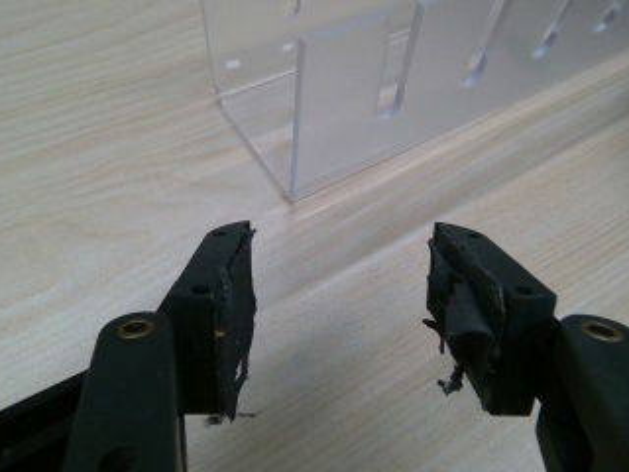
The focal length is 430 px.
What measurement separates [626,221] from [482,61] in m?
0.091

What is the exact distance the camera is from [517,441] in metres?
0.130

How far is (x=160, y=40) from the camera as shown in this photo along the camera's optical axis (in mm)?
213

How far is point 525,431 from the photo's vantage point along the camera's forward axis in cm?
13.2

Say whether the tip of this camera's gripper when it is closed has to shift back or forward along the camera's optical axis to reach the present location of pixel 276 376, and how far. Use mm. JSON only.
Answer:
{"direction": "forward", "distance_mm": 20}

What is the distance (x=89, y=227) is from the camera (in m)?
0.155

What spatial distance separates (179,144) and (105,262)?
5.9 cm

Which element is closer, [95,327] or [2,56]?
[95,327]

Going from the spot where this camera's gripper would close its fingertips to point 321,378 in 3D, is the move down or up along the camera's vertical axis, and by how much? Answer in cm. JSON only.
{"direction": "down", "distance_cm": 3.7}

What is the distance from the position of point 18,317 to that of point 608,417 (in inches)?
6.17

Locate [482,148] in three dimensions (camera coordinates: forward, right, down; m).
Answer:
(0.192, 0.075, -0.039)

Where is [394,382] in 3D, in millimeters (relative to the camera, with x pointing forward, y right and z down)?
(136, 25, 47)

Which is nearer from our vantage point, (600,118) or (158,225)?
(158,225)

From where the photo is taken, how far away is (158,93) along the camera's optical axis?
19.3cm

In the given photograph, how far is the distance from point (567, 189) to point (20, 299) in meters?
0.215

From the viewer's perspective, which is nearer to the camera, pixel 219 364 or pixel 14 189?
pixel 219 364

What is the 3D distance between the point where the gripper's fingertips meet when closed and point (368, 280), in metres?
0.043

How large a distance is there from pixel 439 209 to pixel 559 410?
0.112 metres

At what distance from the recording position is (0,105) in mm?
182

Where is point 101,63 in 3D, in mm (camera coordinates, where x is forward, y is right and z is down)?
(201, -102, -82)

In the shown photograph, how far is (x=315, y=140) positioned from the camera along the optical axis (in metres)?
0.141

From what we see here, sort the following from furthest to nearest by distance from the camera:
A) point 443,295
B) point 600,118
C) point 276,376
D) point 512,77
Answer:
point 600,118, point 512,77, point 276,376, point 443,295

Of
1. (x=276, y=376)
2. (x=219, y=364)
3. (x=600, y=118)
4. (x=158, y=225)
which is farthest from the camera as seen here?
(x=600, y=118)

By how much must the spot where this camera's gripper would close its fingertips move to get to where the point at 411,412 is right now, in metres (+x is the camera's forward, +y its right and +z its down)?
(0.018, 0.023, 0.047)

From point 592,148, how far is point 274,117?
0.483ft

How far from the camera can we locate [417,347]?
0.143 meters

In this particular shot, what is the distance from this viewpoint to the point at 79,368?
13.0 cm
